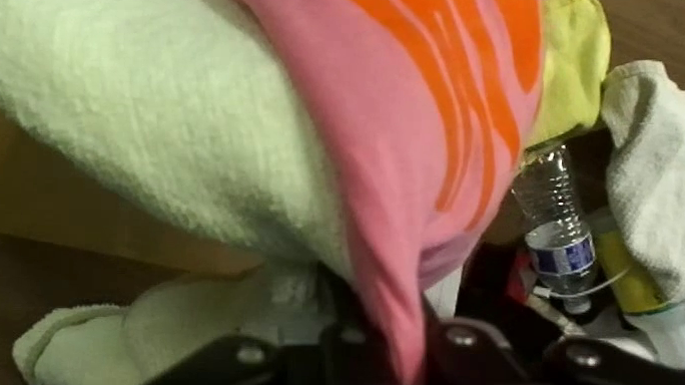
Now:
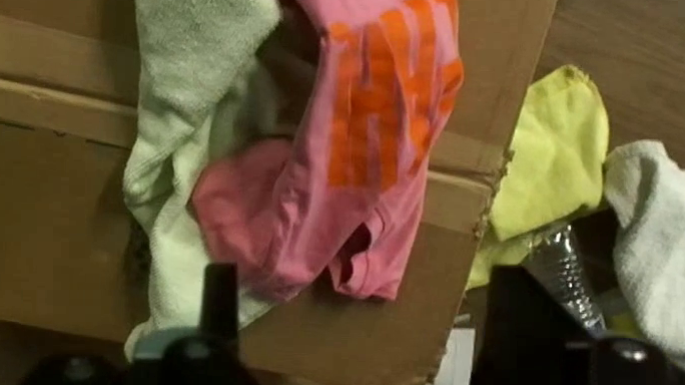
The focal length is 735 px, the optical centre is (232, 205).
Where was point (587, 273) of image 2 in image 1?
[579, 191]
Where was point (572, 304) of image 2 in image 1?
[561, 222]
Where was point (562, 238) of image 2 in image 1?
[555, 157]
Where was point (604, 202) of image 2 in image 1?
[600, 121]
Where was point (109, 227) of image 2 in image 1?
hidden
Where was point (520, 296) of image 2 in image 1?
on the gripper
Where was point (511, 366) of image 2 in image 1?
on the gripper
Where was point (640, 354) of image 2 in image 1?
on the gripper
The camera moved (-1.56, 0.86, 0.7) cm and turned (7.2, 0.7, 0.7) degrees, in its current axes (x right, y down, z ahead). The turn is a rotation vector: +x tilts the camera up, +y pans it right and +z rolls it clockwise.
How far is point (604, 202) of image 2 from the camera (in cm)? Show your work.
In image 1: (600, 121)
Lens distortion: small
With the camera's turn undone = (600, 121) rotated by (-7.2, -0.7, -0.7) degrees = (586, 210)
Parallax in x = 586 - 604 = -18 px
Pixels from centre = 586 - 232 = 354 px
Depth = (focal length * move right - pixels from centre * move ahead) / parallax = (735 * (-1.56) - 354 * 0.7) / (-18) = (-1146.6 - 247.8) / (-18) = -1394.4 / (-18) = 77.5 cm
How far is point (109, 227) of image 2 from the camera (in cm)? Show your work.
In image 1: hidden, so can't triangulate
Depth by eye ~ 52.7 cm
